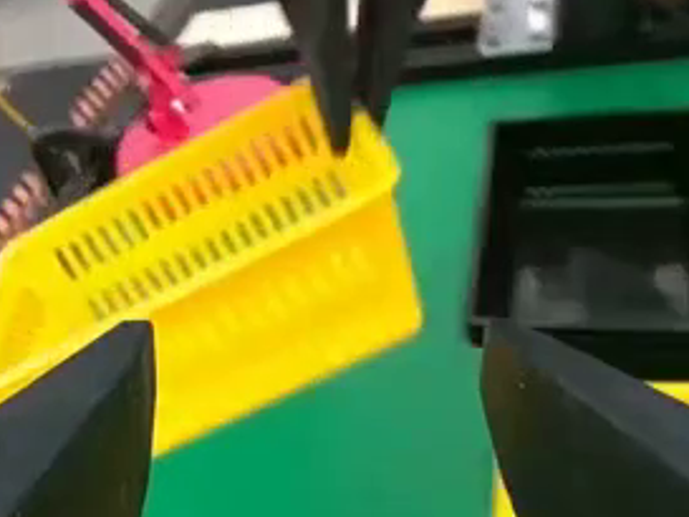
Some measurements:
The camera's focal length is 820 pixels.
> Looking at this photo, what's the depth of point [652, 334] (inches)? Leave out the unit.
13.9
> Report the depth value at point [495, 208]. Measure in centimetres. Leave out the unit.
44.8
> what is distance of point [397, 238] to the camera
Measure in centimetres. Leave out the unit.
23.4
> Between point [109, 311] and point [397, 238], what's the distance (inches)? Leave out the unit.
5.5
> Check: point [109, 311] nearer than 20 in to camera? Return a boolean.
True
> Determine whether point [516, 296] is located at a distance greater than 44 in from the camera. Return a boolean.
False
